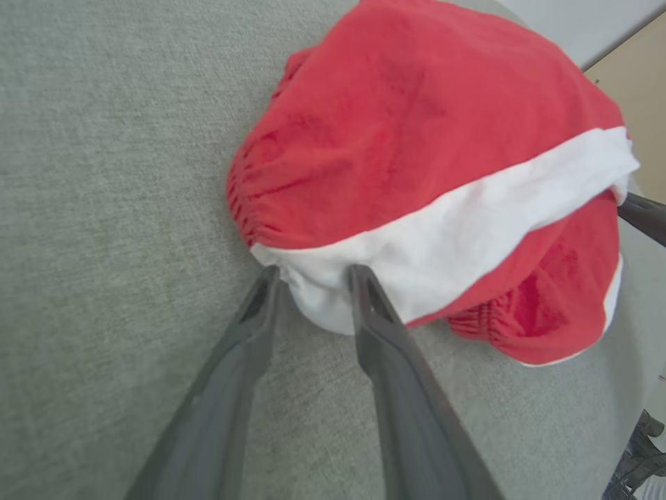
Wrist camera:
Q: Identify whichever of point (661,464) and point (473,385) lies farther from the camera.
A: Point (661,464).
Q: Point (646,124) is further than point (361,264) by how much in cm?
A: Around 90.3cm.
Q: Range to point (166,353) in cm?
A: Around 8.6cm.
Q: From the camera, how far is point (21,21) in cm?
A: Around 9.6cm.
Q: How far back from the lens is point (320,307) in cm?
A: Around 9.5cm.
